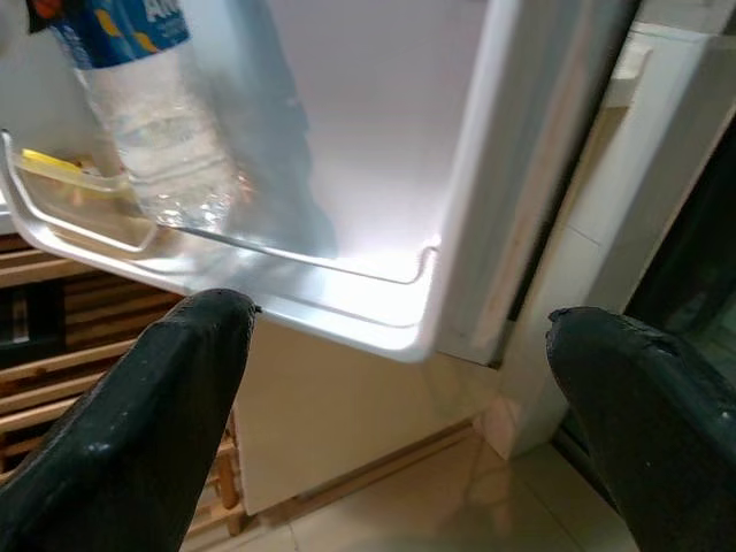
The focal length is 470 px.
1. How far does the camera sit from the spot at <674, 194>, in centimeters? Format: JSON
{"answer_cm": 73.6}
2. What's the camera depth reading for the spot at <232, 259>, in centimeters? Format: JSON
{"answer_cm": 29.0}
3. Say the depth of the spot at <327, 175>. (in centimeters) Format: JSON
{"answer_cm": 25.9}
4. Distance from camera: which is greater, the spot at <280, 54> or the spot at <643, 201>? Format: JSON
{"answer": "spot at <643, 201>"}
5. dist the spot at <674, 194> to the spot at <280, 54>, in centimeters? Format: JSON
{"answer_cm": 72.6}
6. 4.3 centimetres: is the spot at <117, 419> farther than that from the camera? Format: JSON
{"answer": true}
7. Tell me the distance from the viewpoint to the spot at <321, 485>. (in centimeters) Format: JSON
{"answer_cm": 88.7}
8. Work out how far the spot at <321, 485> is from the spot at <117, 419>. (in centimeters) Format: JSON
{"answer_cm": 91.6}
